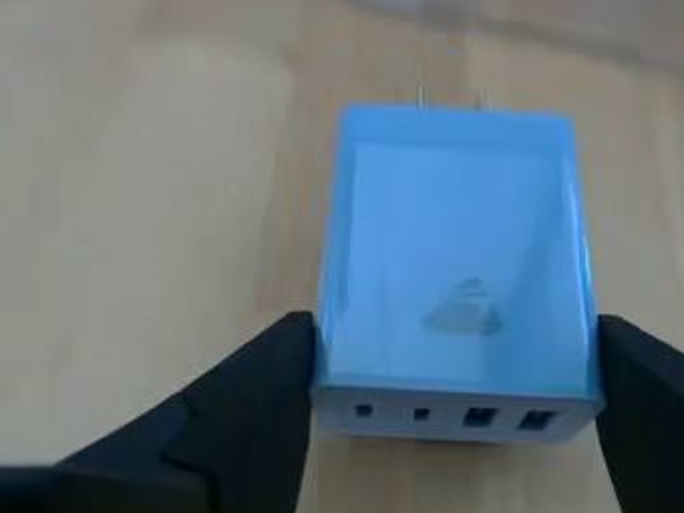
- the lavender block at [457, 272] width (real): 1.7 inches
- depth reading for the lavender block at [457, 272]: 4.2 inches
